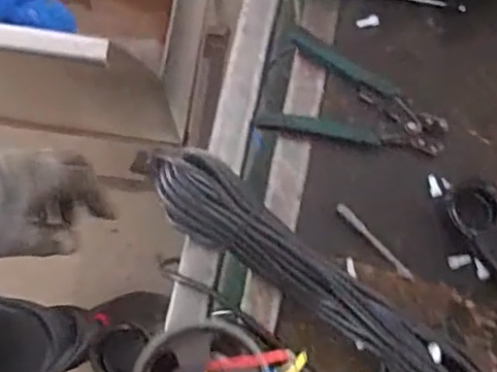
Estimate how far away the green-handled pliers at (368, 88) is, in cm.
64.6
